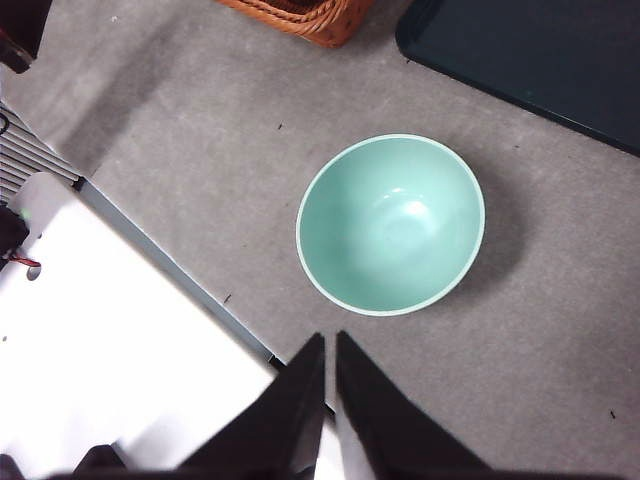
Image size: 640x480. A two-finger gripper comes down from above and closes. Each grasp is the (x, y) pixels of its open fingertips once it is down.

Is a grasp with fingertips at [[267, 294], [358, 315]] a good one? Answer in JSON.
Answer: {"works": false, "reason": "finger_hits_object"}

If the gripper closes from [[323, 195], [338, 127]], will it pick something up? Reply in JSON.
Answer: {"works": false, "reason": "finger_hits_object"}

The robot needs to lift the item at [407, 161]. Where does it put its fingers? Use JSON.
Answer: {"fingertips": [[307, 290], [371, 248]]}

